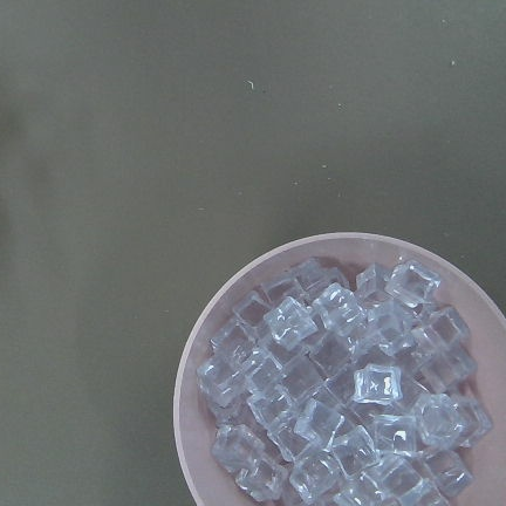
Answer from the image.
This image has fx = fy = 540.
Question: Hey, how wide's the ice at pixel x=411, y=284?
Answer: For the ice at pixel x=411, y=284, the width is 26 millimeters.

